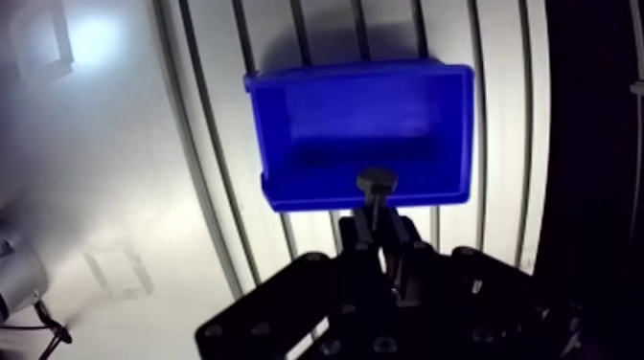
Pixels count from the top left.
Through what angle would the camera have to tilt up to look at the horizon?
66°
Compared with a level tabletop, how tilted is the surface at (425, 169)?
84°
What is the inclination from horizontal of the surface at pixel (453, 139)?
90°
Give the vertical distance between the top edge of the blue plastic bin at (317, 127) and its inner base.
2.7 inches
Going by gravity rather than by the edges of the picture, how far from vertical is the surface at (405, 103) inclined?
88°
